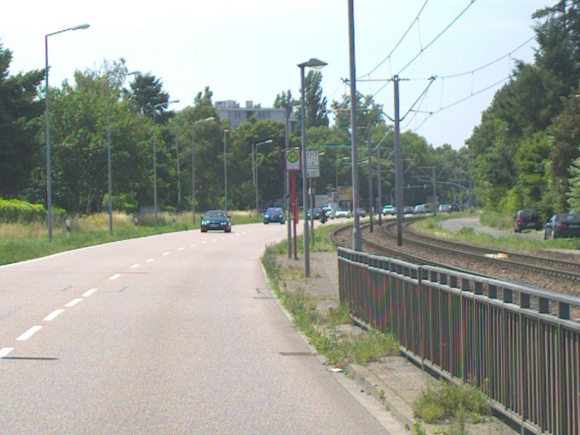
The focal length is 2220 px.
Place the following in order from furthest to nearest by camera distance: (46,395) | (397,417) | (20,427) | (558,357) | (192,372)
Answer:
(192,372) → (46,395) → (397,417) → (20,427) → (558,357)

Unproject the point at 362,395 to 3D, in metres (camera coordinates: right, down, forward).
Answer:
(0.57, 1.40, 17.58)

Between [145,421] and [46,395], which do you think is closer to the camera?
[145,421]

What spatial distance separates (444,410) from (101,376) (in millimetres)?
4889

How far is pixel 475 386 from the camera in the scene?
1537 centimetres

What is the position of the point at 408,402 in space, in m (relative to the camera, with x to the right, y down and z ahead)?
(0.90, 1.39, 16.84)

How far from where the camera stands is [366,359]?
21331 millimetres

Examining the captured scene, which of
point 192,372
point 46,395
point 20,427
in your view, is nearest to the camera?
point 20,427

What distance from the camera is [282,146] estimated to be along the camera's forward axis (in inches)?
2926

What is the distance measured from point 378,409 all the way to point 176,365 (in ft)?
14.8

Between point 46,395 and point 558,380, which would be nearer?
point 558,380

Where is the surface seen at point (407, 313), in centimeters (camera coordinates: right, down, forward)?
(121, 99, 2303)

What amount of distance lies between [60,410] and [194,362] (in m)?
5.15

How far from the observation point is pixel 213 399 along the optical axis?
1721cm

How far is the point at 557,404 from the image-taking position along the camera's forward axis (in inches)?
523

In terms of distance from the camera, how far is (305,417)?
1578cm

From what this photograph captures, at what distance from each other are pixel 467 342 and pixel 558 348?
15.0 feet

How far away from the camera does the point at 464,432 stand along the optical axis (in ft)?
46.3

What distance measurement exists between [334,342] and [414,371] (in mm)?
5530

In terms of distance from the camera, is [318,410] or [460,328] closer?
[318,410]

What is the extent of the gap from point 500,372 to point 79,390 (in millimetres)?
3824

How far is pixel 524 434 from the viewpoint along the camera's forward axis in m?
12.8

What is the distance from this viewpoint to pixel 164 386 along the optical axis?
18.1 m
